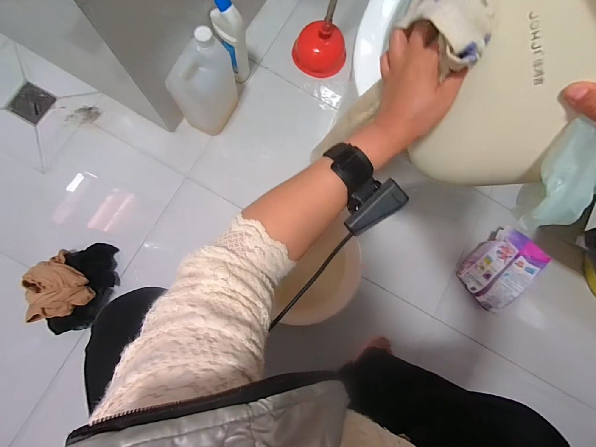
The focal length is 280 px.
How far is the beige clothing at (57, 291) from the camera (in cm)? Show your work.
Endpoints: (25, 317), (88, 281)
Real span ≈ 16.4 cm
Apparent span = √((88 − 25)² + (317 − 281)²) = 73 px
Depth = focal length × real span / apparent span = 280 × 16.4 / 73 = 62.9 cm
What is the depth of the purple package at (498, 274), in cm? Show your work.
Endpoints: (472, 296), (530, 238)
Real span ≈ 22.7 cm
Apparent span = √((530 − 472)² + (296 − 238)²) = 82 px
Depth = focal length × real span / apparent span = 280 × 22.7 / 82 = 77.5 cm
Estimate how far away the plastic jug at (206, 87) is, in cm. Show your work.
Endpoints: (226, 48), (185, 118)
Real span ≈ 19.8 cm
Apparent span = √((226 − 185)² + (118 − 48)²) = 81 px
Depth = focal length × real span / apparent span = 280 × 19.8 / 81 = 68.4 cm
